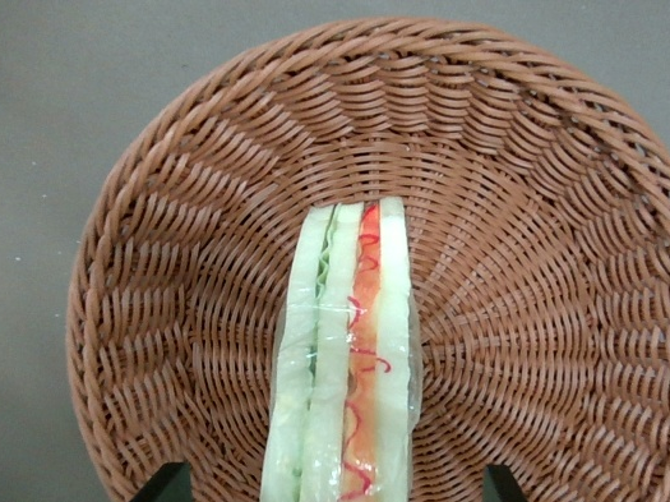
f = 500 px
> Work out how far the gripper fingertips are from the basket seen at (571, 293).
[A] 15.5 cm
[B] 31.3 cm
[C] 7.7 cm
[A] 15.5 cm
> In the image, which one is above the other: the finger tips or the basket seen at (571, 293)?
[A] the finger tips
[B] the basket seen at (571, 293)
[B] the basket seen at (571, 293)
